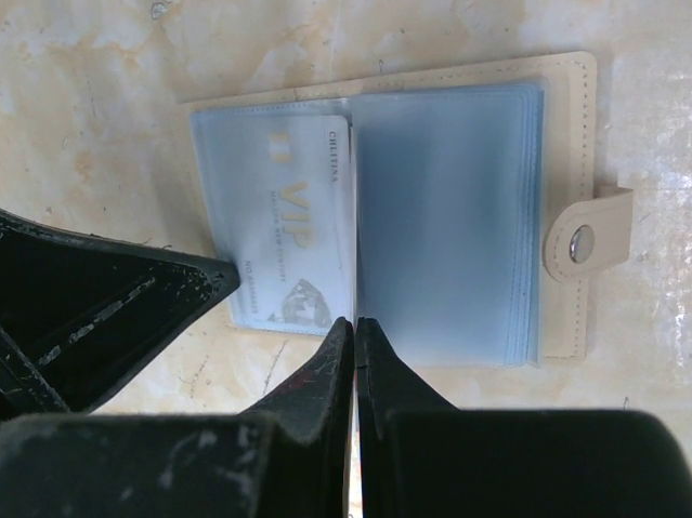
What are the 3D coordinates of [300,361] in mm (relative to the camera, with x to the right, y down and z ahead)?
(-21, 47, 217)

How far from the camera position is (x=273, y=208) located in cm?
18.9

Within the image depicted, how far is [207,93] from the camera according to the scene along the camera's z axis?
0.195 metres

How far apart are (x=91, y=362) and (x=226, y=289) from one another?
2.22 inches

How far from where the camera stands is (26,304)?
14.8cm

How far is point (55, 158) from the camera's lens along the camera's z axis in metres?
0.241

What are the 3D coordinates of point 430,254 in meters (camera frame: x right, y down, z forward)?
(0.031, -0.002, 0.171)

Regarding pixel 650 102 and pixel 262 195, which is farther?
pixel 262 195

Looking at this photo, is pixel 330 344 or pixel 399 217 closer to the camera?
pixel 330 344

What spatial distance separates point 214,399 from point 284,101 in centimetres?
15.5

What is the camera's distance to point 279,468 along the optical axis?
0.129ft

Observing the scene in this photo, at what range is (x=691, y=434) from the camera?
157 mm

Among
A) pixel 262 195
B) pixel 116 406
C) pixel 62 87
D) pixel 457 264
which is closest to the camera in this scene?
pixel 457 264

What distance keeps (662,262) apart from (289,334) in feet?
0.489

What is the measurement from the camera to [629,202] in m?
0.142

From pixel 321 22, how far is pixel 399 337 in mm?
122

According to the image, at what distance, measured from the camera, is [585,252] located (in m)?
0.132

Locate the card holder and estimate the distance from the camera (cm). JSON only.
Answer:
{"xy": [448, 215], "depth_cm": 16.5}
